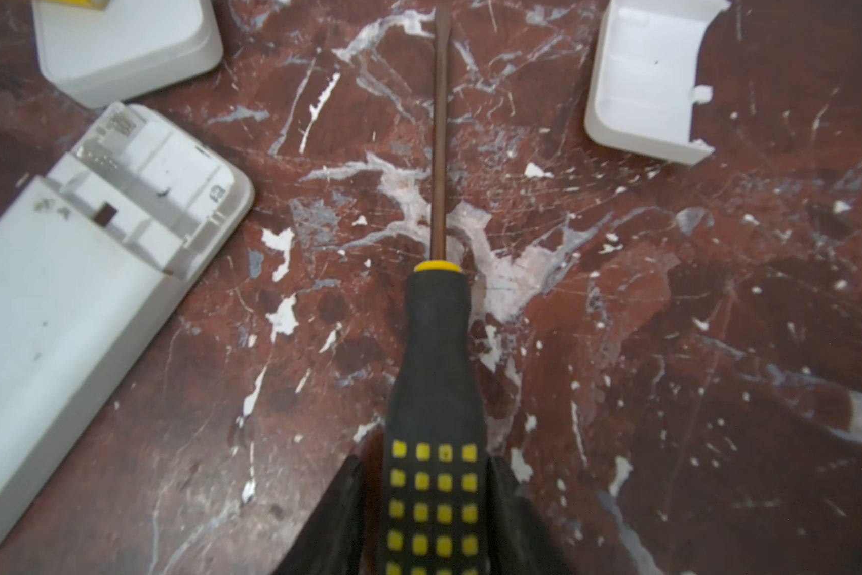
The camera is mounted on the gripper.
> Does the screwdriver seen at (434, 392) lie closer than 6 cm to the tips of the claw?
yep
